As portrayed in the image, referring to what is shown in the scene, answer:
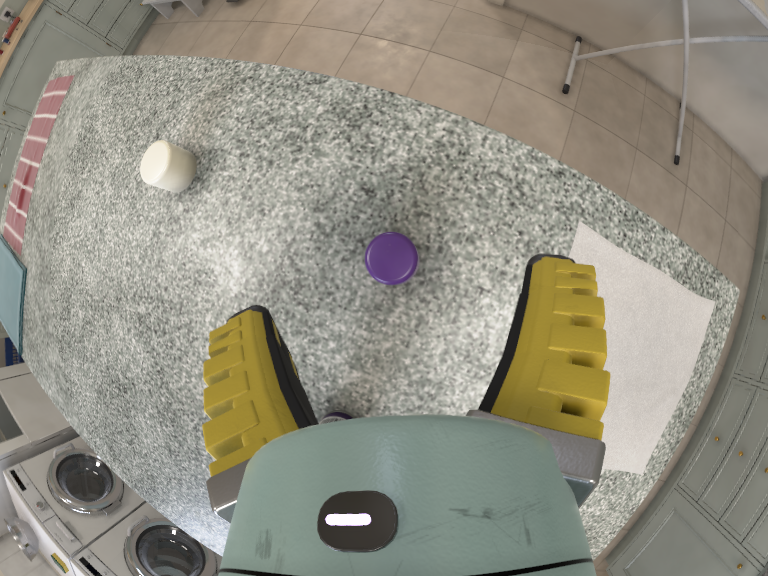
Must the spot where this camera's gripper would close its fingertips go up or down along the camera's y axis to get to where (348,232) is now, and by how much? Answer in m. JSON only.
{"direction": "up", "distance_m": 0.068}

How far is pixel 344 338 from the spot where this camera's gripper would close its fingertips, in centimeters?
22.1

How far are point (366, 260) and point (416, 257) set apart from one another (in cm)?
4.3

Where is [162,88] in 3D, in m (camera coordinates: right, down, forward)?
(-0.333, -0.300, 0.355)

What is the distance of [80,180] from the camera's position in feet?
1.262

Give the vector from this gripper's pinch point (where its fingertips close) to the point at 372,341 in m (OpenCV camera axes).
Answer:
(-0.017, 0.041, 0.209)

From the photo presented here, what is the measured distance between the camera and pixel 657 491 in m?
1.066

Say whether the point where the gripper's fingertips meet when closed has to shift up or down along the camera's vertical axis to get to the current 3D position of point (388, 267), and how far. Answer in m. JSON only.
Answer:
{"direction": "up", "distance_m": 0.030}

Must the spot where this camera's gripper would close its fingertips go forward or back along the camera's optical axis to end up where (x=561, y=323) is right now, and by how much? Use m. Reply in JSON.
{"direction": "back", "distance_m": 0.043}

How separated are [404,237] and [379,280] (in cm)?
4.2

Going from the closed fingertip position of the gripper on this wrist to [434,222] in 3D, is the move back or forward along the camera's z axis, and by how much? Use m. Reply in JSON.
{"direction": "forward", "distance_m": 0.197}

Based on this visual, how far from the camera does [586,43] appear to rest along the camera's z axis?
1.048 meters

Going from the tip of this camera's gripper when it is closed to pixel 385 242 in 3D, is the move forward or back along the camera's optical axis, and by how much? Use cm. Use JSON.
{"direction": "forward", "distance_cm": 16.1}

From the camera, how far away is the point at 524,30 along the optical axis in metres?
1.088

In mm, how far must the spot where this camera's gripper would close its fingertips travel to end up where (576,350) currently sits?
64

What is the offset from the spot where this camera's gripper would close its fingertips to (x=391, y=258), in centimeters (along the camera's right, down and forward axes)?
(0.1, -3.8, 16.1)

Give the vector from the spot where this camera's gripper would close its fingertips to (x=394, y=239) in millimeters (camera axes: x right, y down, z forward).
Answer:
(3, -54, 160)

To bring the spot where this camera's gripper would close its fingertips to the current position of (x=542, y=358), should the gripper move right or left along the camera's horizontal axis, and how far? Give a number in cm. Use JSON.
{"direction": "right", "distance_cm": 3.0}

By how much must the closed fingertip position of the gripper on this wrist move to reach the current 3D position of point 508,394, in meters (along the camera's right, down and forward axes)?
(0.020, 0.009, -0.055)

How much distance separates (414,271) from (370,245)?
4.4 centimetres
